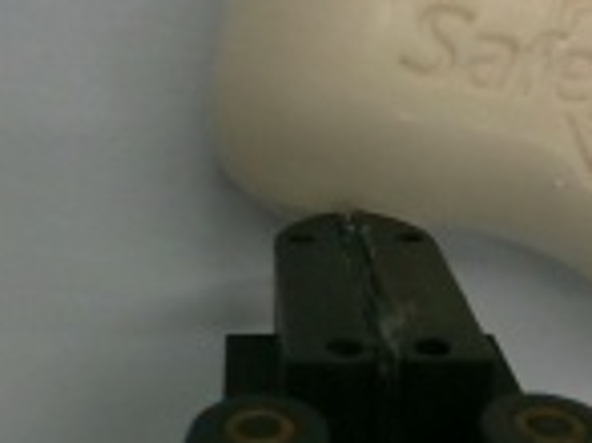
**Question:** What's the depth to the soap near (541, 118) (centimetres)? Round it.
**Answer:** 11 cm

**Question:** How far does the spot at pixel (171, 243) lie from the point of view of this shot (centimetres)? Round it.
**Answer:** 12 cm

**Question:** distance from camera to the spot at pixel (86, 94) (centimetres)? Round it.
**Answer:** 12 cm

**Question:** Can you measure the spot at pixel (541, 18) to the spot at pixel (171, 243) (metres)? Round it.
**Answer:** 0.06 m

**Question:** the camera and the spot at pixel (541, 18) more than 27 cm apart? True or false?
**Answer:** false

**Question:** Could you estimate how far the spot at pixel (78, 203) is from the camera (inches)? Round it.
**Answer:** 5 in

